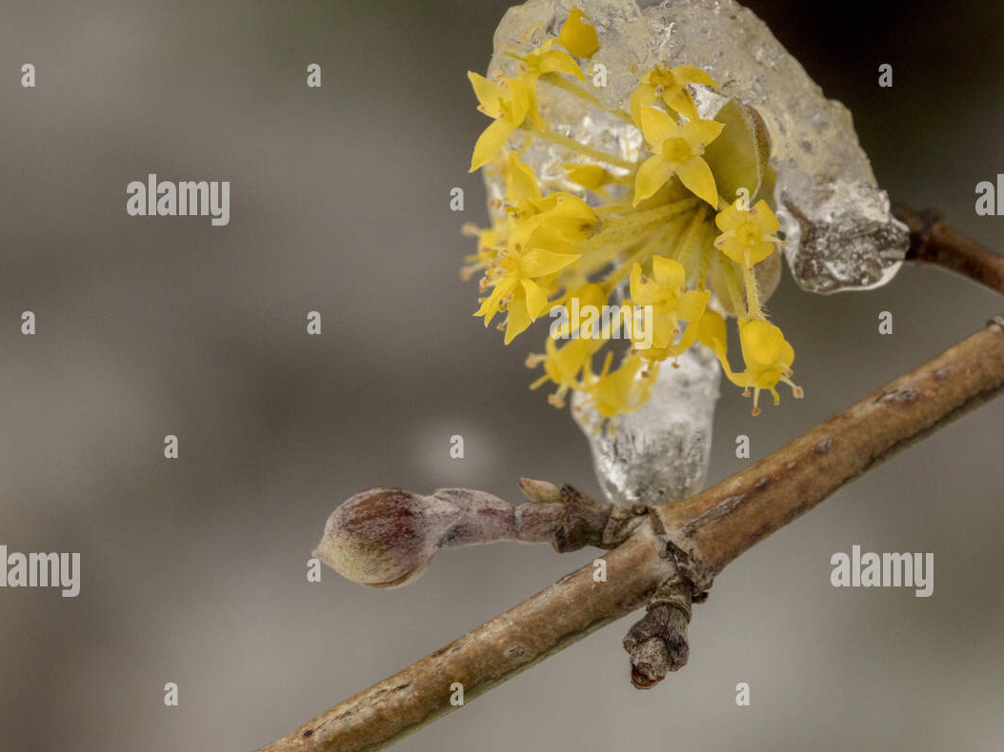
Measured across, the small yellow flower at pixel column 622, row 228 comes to 1.8cm.
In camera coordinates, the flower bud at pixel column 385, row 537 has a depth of 6.4cm.
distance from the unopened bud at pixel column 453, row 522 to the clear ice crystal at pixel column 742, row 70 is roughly 2.4cm
